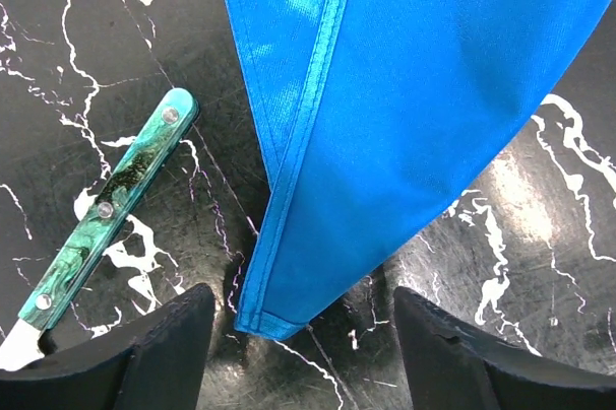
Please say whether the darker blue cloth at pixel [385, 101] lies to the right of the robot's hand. Yes
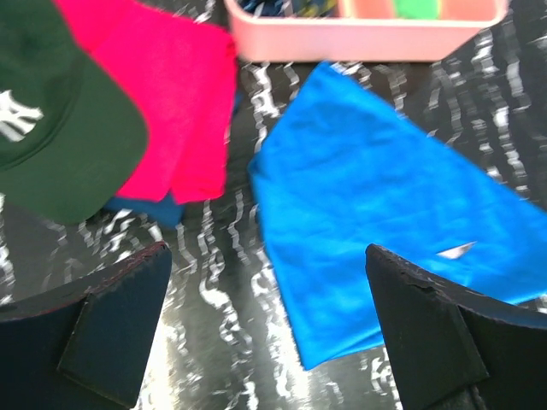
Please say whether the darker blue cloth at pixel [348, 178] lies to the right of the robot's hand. Yes
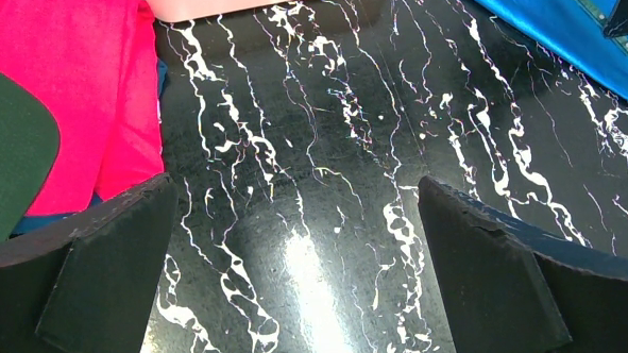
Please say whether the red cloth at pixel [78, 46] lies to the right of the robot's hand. No
